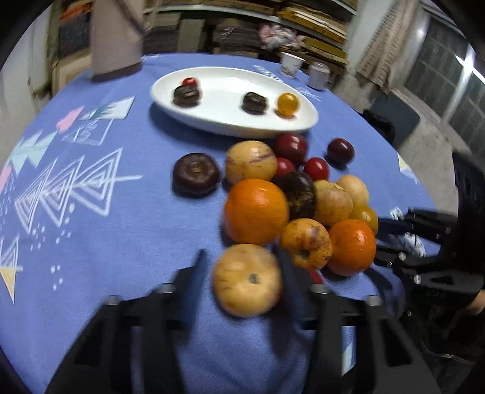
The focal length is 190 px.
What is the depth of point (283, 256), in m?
0.109
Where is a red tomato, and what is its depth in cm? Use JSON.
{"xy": [317, 167], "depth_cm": 17.8}
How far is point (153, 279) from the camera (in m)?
0.109
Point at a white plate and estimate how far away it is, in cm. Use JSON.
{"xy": [219, 114], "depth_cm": 23.7}
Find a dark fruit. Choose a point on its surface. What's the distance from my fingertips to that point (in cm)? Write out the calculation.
Where the fingertips would meet: pixel (242, 255), depth ~ 13.1 cm
Dark fruit: pixel (196, 173), depth ~ 14.8 cm
Ahead = object depth - fingertip depth = 14.8 - 13.1 = 1.7 cm
Right of the fingertips ~ -3.8 cm
Down from the fingertips ~ -6.2 cm
Total distance = sqrt(ahead**2 + right**2 + down**2) = sqrt(1.7**2 + (-3.8)**2 + (-6.2)**2) = 7.5 cm
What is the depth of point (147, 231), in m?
0.129
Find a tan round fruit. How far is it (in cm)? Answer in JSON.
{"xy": [248, 281], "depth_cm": 9.4}
